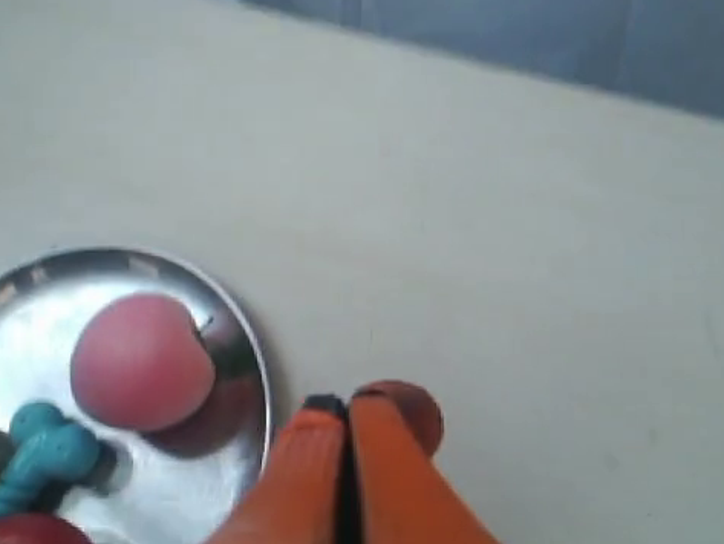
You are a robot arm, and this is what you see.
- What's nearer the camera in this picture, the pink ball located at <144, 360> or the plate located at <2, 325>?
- the pink ball
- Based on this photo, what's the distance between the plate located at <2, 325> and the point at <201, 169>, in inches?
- 6.6 in
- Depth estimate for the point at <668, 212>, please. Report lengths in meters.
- 0.457 m
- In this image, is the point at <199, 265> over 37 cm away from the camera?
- yes
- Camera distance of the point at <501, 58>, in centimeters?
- 67.3 cm
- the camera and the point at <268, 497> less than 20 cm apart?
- yes
